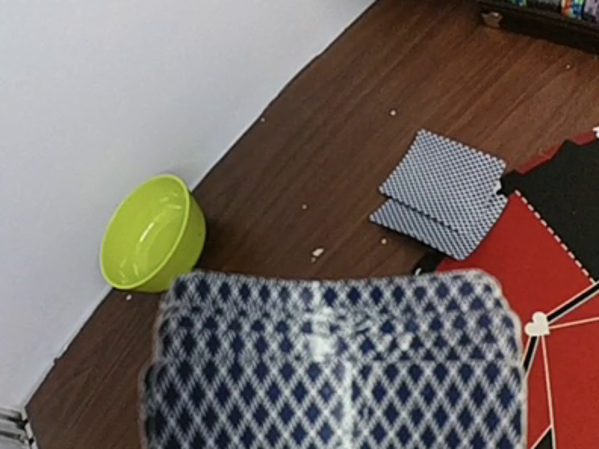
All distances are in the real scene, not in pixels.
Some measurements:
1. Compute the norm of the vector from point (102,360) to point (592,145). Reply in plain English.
It's about 47.2 centimetres.
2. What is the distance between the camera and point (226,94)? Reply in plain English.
49.2 centimetres from the camera.
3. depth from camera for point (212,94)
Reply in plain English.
48.5 centimetres.
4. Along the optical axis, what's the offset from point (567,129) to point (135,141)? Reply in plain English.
Point (135,141) is farther by 13.1 centimetres.
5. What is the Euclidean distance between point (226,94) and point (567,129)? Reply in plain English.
Around 31.7 centimetres.
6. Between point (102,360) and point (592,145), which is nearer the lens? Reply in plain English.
Going with point (592,145).
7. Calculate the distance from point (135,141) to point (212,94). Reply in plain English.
About 8.7 centimetres.
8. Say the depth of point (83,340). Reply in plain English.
It's roughly 49.8 centimetres from the lens.
